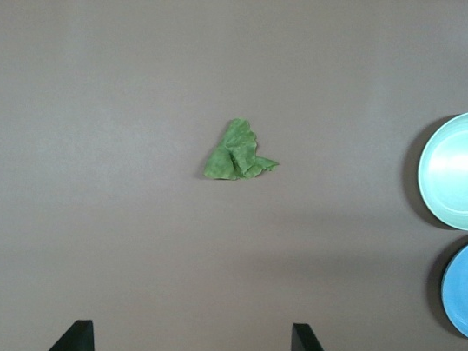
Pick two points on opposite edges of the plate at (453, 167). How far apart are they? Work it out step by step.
Physical span ≈ 18.2 cm
Opposite edges: (454, 118), (454, 227)
Span in the image = 227 - 118 = 109 px
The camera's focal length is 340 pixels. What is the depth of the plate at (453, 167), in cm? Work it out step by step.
Depth = focal length · physical span / span in the image = 340 · 18.2 / 109 = 56.8 cm
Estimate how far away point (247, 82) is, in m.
0.568
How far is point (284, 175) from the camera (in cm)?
58.3
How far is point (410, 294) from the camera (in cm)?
60.0
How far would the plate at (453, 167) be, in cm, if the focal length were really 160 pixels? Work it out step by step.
Depth = focal length · physical span / span in the image = 160 · 18.2 / 109 = 26.7 cm
